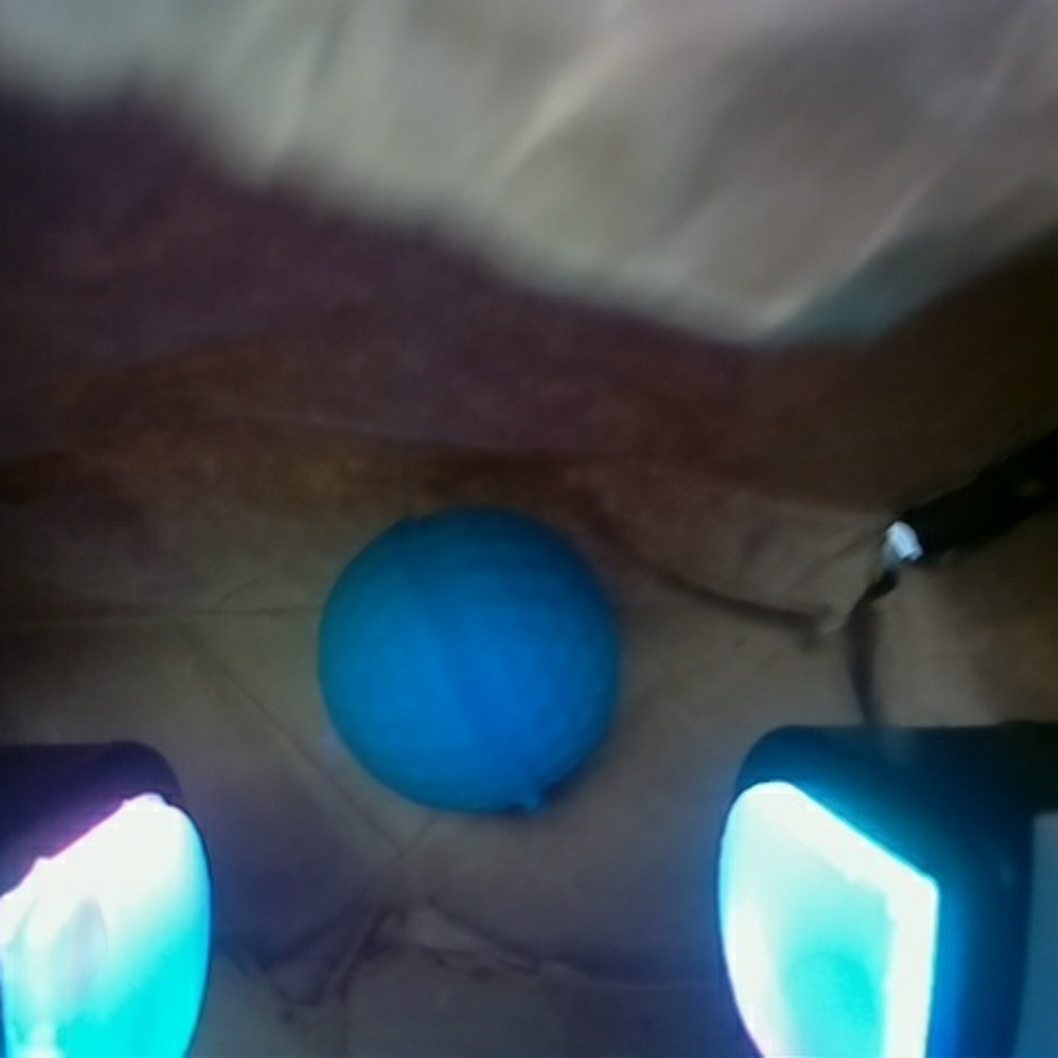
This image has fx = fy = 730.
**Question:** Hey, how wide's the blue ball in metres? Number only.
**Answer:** 0.04

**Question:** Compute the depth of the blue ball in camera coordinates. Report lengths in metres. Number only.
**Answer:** 0.09

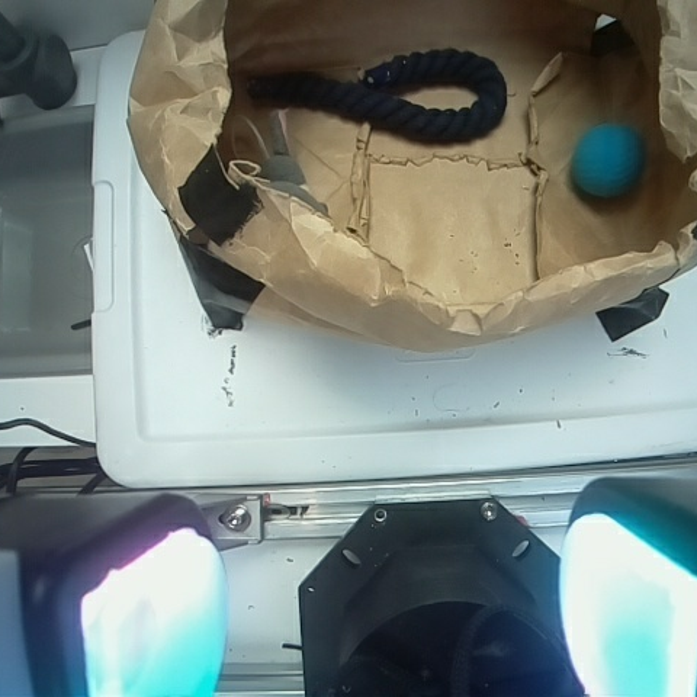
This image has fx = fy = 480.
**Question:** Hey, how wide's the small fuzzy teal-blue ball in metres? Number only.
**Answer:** 0.04

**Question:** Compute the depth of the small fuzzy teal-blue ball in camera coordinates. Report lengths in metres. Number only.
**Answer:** 0.25

